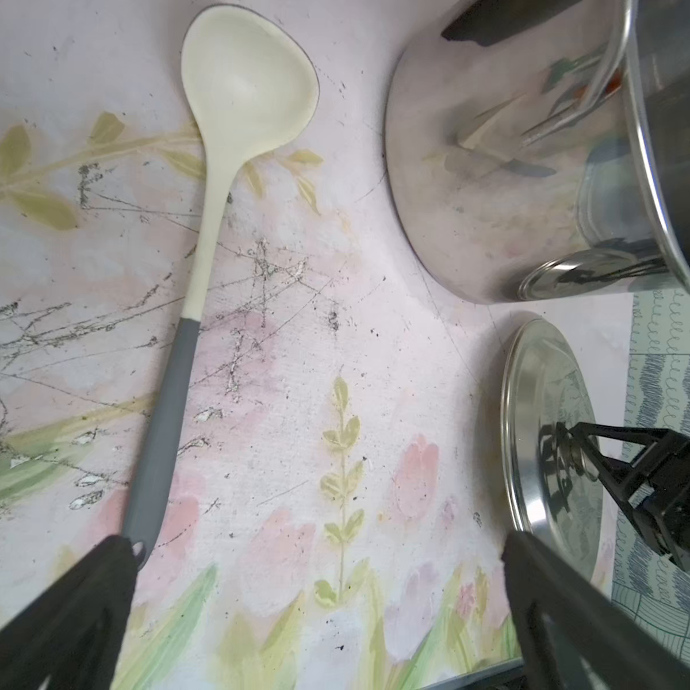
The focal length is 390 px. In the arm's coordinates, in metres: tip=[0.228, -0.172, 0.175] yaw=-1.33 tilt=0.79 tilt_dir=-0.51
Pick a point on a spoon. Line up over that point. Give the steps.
Spoon: at (246, 70)
Where the gripper would land: (169, 451)
Offset right in the picture: about 0.034 m
Offset up in the picture: about 0.211 m
Picture right, in the arm's axes = (cos(yaw), sin(yaw)) = (cos(-1.33), sin(-1.33)) = (0.238, -0.971)
Picture up, in the arm's axes = (-sin(yaw), cos(yaw)) = (0.971, 0.238)
Move = offset right * picture right + offset up * picture up = 0.034 * (0.238, -0.971) + 0.211 * (0.971, 0.238) = (0.213, 0.017) m
New position = tip + move = (0.228, -0.172) + (0.213, 0.017) = (0.441, -0.155) m
Length of the move = sqrt(0.213^2 + 0.017^2) = 0.214 m
Lined up before the move (within 0.02 m)? 0.214 >= 0.02, so no
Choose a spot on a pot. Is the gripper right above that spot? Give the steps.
Pot: at (572, 145)
Where the gripper would land: (169, 451)
Offset right in the picture: about 0.169 m
Offset up in the picture: about 0.153 m
Picture right, in the arm's axes = (cos(yaw), sin(yaw)) = (cos(-1.33), sin(-1.33)) = (0.238, -0.971)
Picture up, in the arm's axes = (-sin(yaw), cos(yaw)) = (0.971, 0.238)
Move = offset right * picture right + offset up * picture up = 0.169 * (0.238, -0.971) + 0.153 * (0.971, 0.238) = (0.189, -0.128) m
New position = tip + move = (0.228, -0.172) + (0.189, -0.128) = (0.417, -0.300) m
Length of the move = sqrt(0.189^2 + (-0.128)^2) = 0.228 m
Lined up (within 0.02 m)? 0.228 >= 0.02, so no
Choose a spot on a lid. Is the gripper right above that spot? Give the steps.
Lid: at (541, 511)
Where the gripper would land: (169, 451)
Offset right in the picture: about 0.322 m
Offset up in the picture: about -0.081 m
Picture right, in the arm's axes = (cos(yaw), sin(yaw)) = (cos(-1.33), sin(-1.33)) = (0.238, -0.971)
Picture up, in the arm's axes = (-sin(yaw), cos(yaw)) = (0.971, 0.238)
Move = offset right * picture right + offset up * picture up = 0.322 * (0.238, -0.971) + (-0.081) * (0.971, 0.238) = (-0.002, -0.332) m
New position = tip + move = (0.228, -0.172) + (-0.002, -0.332) = (0.226, -0.504) m
Length of the move = sqrt((-0.002)^2 + (-0.332)^2) = 0.332 m
Lined up (within 0.02 m)? 0.332 >= 0.02, so no
